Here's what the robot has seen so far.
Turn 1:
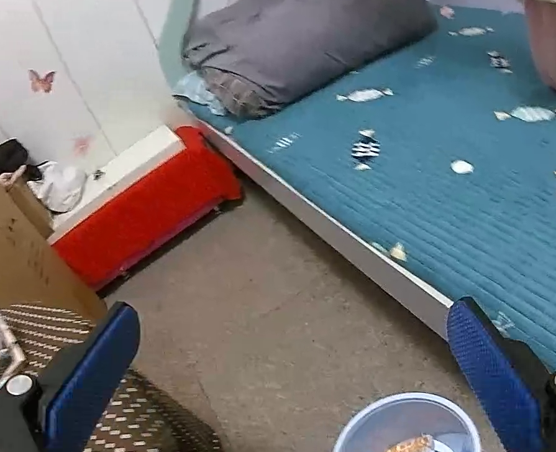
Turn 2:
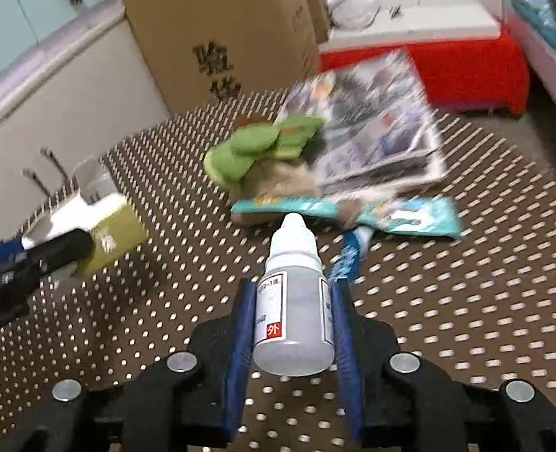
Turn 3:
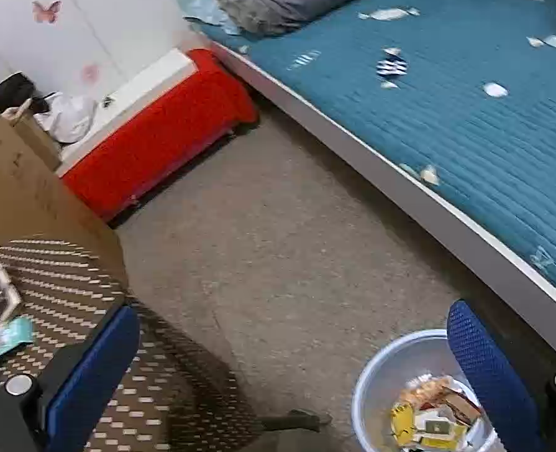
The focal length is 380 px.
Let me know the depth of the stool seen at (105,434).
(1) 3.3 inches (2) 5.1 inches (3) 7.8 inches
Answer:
3
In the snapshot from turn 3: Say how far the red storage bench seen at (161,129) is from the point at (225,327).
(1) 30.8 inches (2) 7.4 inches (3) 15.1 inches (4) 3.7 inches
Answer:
1
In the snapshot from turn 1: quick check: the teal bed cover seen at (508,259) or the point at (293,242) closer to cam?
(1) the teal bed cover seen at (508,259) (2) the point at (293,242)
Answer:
1
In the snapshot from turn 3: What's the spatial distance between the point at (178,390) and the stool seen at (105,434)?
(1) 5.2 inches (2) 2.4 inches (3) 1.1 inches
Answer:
2
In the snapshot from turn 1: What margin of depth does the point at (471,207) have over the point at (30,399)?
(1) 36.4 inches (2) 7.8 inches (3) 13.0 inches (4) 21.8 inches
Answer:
4
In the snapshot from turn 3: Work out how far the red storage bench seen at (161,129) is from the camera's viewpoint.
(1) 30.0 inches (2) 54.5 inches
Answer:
2
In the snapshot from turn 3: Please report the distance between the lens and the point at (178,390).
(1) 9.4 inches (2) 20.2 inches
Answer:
1
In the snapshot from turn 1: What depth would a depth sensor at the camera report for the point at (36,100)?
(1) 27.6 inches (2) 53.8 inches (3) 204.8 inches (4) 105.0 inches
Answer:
2
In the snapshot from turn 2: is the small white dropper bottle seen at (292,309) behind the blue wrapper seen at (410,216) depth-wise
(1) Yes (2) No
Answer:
2
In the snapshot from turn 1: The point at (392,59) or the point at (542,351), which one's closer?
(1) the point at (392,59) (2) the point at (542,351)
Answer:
2
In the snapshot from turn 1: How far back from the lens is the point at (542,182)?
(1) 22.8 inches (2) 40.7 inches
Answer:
1
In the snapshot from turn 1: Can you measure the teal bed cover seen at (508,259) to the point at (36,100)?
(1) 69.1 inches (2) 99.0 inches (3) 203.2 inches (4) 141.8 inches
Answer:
1
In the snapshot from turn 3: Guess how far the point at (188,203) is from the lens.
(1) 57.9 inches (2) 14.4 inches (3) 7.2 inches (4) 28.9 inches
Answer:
1
